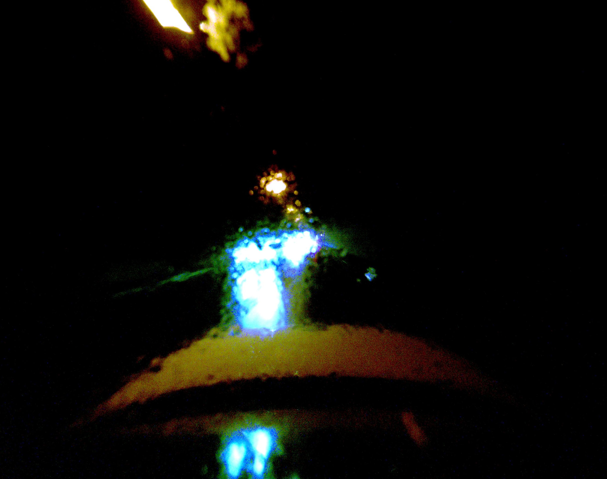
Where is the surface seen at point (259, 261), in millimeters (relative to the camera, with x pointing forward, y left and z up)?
(15113, 3222, -1512)

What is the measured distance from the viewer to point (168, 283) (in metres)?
8.23

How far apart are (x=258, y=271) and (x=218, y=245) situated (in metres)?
3.94

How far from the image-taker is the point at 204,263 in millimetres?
13878

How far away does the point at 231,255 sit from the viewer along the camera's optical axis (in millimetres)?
19033

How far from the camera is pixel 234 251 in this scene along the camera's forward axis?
19415mm

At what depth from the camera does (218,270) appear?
1243cm

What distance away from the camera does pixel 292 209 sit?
81.0ft

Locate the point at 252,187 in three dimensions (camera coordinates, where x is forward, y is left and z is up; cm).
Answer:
(1486, 360, 325)

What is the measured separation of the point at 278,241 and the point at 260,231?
4.52 feet

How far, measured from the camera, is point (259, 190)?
15.5m

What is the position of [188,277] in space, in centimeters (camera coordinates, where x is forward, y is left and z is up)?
(936, 493, -160)

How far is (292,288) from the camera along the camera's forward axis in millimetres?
7032

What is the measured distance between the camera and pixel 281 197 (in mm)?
18866
